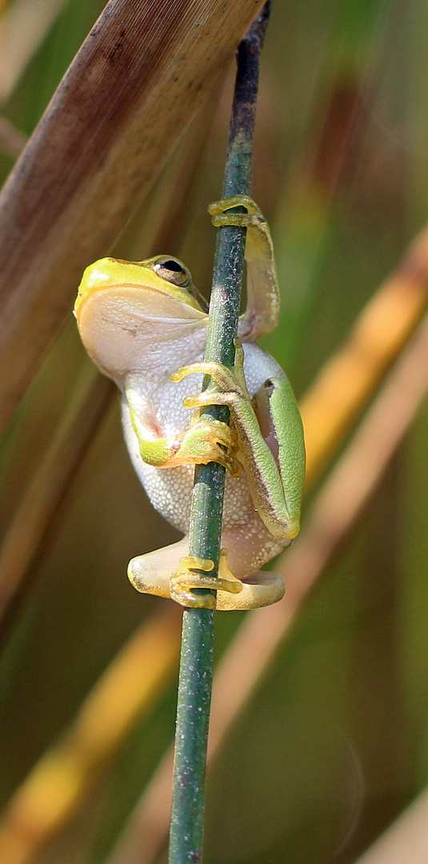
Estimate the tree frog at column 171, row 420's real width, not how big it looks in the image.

1.7 cm, roughly.

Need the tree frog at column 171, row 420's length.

Looks like 3.6 cm.

